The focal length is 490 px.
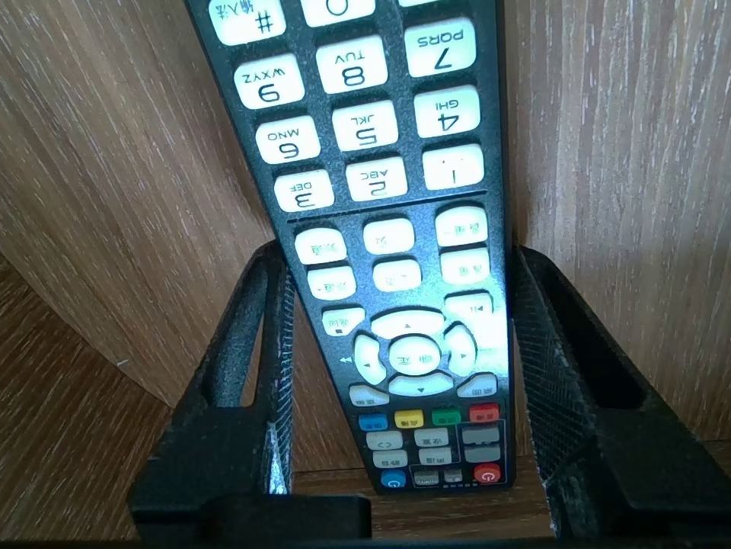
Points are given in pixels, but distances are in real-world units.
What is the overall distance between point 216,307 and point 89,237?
0.039 meters

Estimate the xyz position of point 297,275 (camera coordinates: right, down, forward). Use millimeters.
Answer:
(-14, 0, 102)

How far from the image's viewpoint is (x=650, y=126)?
0.348 ft

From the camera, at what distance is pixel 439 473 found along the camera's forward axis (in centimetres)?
13.2

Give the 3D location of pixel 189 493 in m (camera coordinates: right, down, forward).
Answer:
(-0.023, 0.028, 0.062)

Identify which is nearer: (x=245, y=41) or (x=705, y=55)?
(x=245, y=41)

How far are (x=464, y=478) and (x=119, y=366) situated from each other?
11.7 centimetres

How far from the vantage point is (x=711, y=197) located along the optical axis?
11.4cm

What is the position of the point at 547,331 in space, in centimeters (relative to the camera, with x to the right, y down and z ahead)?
(3.2, 1.0, 8.5)

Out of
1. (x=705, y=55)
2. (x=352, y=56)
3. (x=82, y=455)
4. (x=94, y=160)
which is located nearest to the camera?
(x=352, y=56)

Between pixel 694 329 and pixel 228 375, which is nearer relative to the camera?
pixel 228 375

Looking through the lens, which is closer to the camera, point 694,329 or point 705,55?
point 705,55

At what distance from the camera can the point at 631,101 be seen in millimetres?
103

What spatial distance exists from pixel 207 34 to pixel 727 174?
0.372 feet

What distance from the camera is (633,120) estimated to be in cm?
10.6

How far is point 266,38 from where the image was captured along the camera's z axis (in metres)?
0.076

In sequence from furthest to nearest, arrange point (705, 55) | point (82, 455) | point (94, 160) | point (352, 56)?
point (82, 455) → point (94, 160) → point (705, 55) → point (352, 56)

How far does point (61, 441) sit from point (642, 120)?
0.566 ft

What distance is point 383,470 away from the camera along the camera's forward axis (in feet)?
0.439

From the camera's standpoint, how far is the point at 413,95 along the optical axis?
7.9 cm

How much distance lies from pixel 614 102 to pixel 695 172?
0.027 metres

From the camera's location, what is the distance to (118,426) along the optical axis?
157 mm

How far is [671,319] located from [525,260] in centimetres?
6.3
